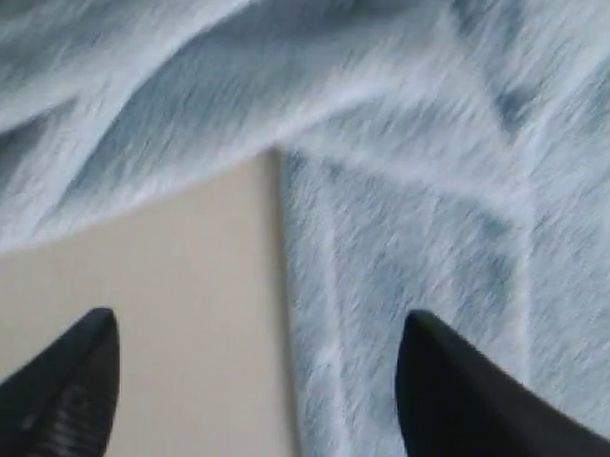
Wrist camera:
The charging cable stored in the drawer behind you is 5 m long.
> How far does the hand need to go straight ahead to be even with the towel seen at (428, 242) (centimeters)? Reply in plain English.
It's 14.3 cm.
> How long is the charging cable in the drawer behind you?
5 m
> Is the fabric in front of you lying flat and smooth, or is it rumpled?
Rumpled, with folds
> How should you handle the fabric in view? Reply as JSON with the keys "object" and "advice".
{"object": "fuzzy fabric", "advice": "Pinch a raised part or an edge between the fingers and lift slowly, so it doesn't slip or snag."}
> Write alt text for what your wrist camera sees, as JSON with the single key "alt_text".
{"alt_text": "Close-up of rumpled, fuzzy blue-grey fabric on a beige surface, with two dark gripper fingers at the bottom edge."}
